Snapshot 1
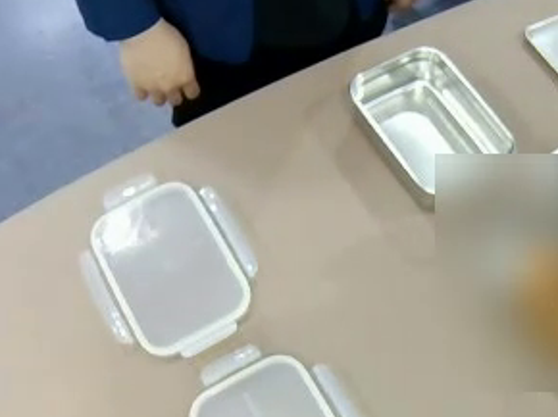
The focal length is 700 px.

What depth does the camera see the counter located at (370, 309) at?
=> 71.9 centimeters.
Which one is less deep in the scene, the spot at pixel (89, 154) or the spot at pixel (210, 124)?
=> The spot at pixel (210, 124).
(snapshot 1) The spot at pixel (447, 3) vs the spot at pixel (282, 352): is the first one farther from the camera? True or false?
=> True.
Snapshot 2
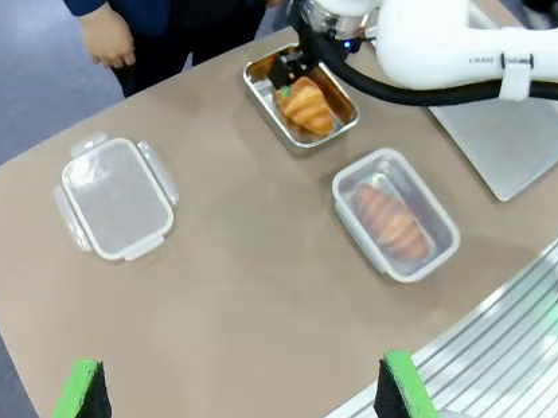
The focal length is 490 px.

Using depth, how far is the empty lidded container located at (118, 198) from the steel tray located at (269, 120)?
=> 27.5 centimeters.
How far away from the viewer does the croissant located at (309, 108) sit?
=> 75.4 centimeters.
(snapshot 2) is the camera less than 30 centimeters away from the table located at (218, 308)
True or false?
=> False.
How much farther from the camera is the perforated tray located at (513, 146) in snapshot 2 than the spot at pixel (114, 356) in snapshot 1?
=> 12.9 centimeters.
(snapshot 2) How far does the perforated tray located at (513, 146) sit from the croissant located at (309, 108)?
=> 40.1 centimeters.
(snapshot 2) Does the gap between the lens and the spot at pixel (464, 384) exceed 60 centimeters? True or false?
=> True.
